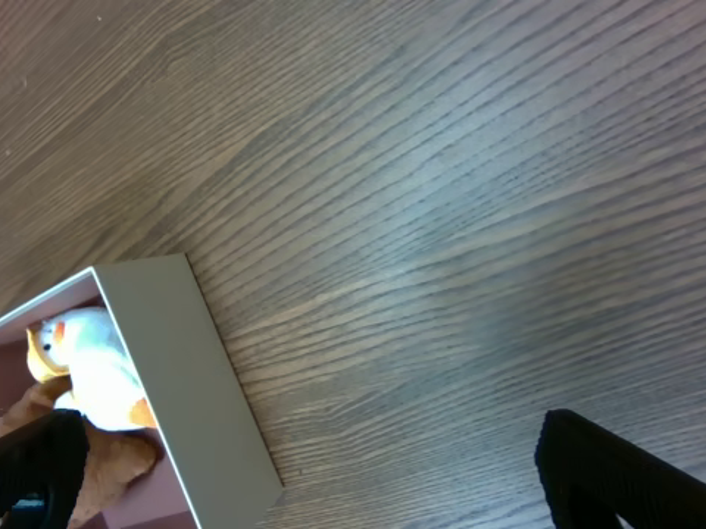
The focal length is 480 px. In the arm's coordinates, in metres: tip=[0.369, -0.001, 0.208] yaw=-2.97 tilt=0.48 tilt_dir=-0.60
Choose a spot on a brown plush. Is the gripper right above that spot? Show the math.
Brown plush: at (121, 457)
Spot straight below the gripper: (429, 285)
Offset right in the picture ≈ -0.220 m
Offset up in the picture ≈ -0.140 m
Picture right, in the arm's axes = (cos(yaw), sin(yaw)) = (cos(-2.97), sin(-2.97)) = (-0.985, -0.171)
Picture up, in the arm's axes = (-sin(yaw), cos(yaw)) = (0.171, -0.985)
Move = offset right × picture right + offset up × picture up = -0.220 × (-0.985, -0.171) + (-0.140) × (0.171, -0.985) = (0.193, 0.176) m
Target = tip + move = (0.369, -0.001) + (0.193, 0.176) = (0.562, 0.175) m
Distance to move = √(0.193² + 0.176²) = 0.261 m
Lined up (within 0.02 m)? 0.261 ≥ 0.02, so no
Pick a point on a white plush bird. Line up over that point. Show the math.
White plush bird: at (75, 344)
Spot straight below the gripper: (429, 285)
Offset right in the picture ≈ -0.237 m
Offset up in the picture ≈ -0.047 m
Picture right, in the arm's axes = (cos(yaw), sin(yaw)) = (cos(-2.97), sin(-2.97)) = (-0.985, -0.171)
Picture up, in the arm's axes = (-sin(yaw), cos(yaw)) = (0.171, -0.985)
Move = offset right × picture right + offset up × picture up = -0.237 × (-0.985, -0.171) + (-0.047) × (0.171, -0.985) = (0.225, 0.087) m
Target = tip + move = (0.369, -0.001) + (0.225, 0.087) = (0.594, 0.086) m
Distance to move = √(0.225² + 0.087²) = 0.241 m
Lined up before the move (within 0.02 m)? 0.241 ≥ 0.02, so no
